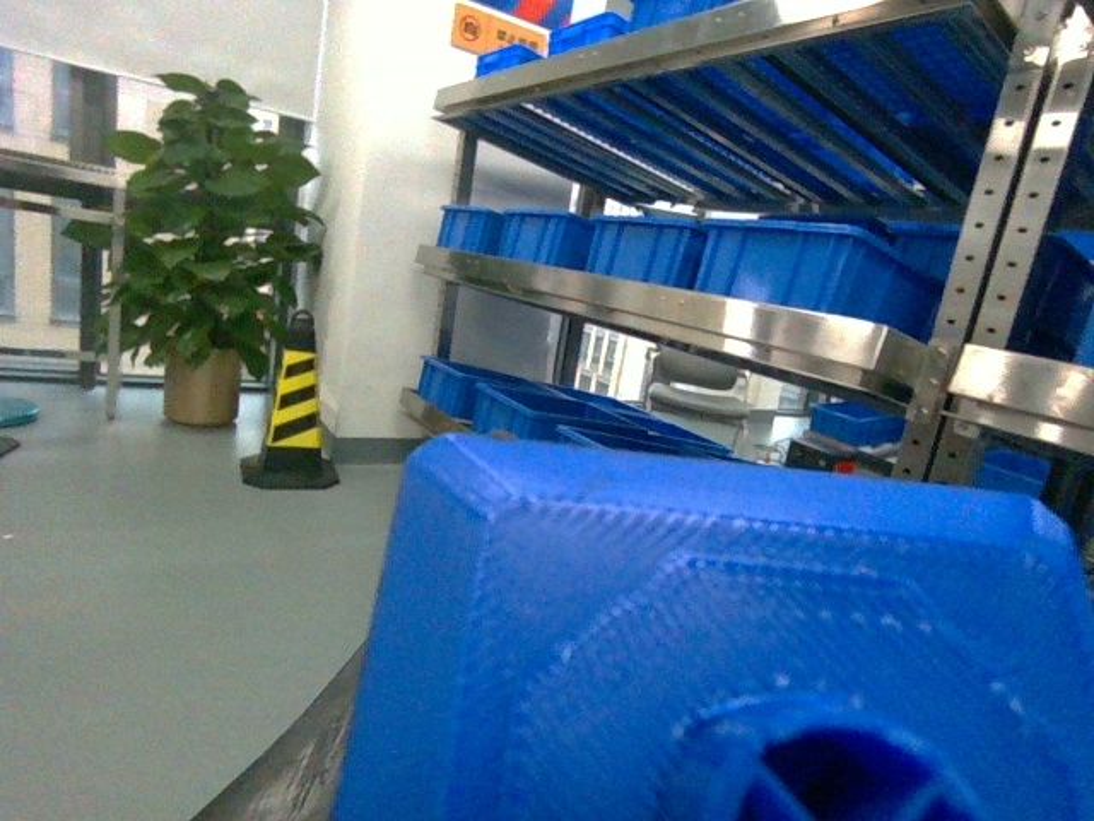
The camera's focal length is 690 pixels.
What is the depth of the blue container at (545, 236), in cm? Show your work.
Physical size ~ 14.7 cm
Edges: (542, 264), (549, 211)
Size in pixels = sqrt((549 - 542)**2 + (264 - 211)**2) = 53 px
Distance from the camera = focal length * physical size / size in pixels = 690 * 14.7 / 53 = 191.4 cm
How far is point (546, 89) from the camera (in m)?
1.992
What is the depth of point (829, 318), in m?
1.139
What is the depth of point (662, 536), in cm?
6.9
